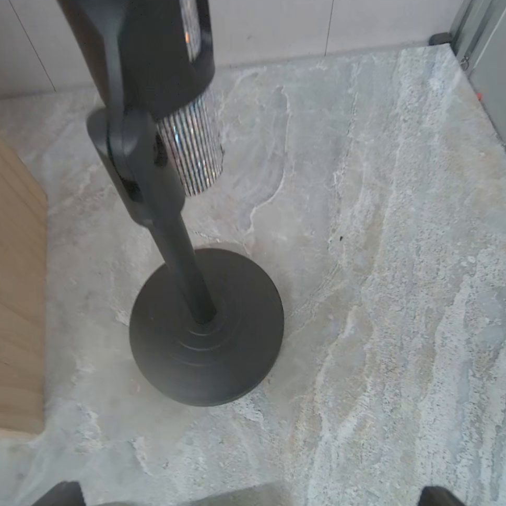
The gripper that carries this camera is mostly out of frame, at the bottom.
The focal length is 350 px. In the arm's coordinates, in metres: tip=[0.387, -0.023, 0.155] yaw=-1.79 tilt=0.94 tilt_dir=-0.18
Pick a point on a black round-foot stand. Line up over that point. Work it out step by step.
Black round-foot stand: at (206, 362)
Going straight down, the gripper lands at: (260, 496)
Gap right in the image ~ -0.037 m
Gap up in the image ~ 0.075 m
Image right, in the arm's axes = (cos(yaw), sin(yaw)) = (cos(-1.79), sin(-1.79)) = (-0.217, -0.976)
Image up, in the arm's axes = (-sin(yaw), cos(yaw)) = (0.976, -0.217)
Move = gap right * image right + gap up * image up = -0.037 * (-0.217, -0.976) + 0.075 * (0.976, -0.217) = (0.081, 0.020) m
Target = tip + move = (0.387, -0.023) + (0.081, 0.020) = (0.468, -0.003) m
Length of the move = sqrt(0.081**2 + 0.020**2) = 0.083 m
Already lined up (within 0.02 m)? 0.083 >= 0.02, so no
